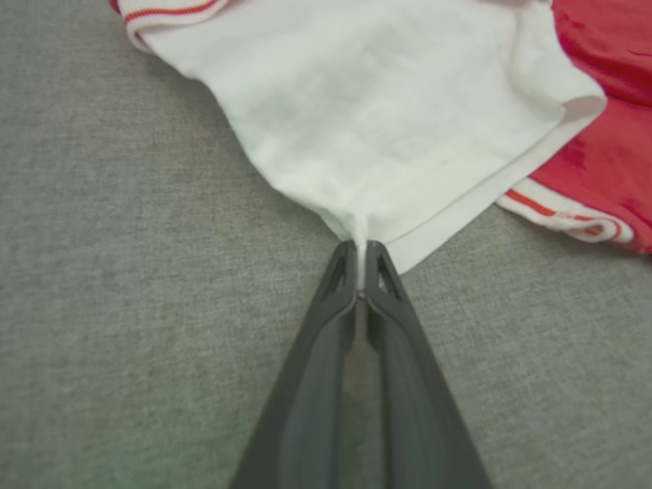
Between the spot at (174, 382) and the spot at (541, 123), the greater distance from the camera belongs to the spot at (541, 123).
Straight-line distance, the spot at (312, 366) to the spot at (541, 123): 11.7 centimeters.
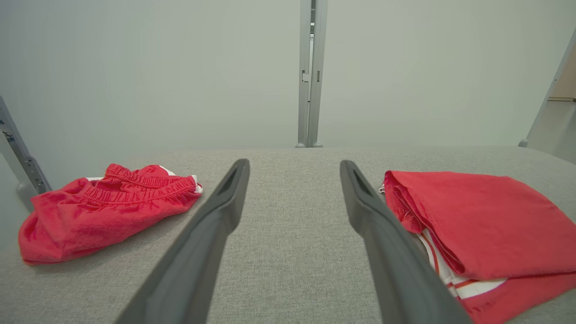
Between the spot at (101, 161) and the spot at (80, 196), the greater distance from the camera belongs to the spot at (101, 161).
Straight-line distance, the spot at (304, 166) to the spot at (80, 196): 32.5 centimeters.
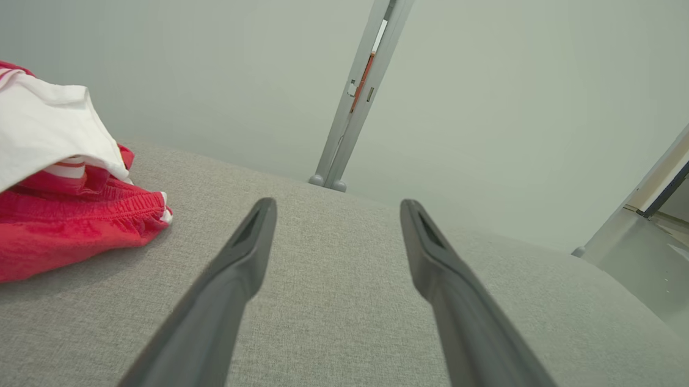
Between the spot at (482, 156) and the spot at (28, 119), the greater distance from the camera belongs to the spot at (482, 156).
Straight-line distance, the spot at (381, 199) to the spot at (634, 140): 76.9 centimeters.
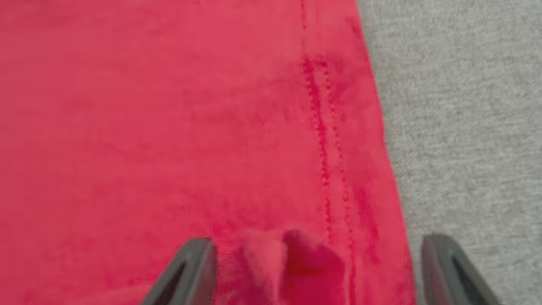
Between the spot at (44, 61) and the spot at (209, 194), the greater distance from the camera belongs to the spot at (44, 61).
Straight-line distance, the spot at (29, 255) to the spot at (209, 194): 4.7 centimeters.
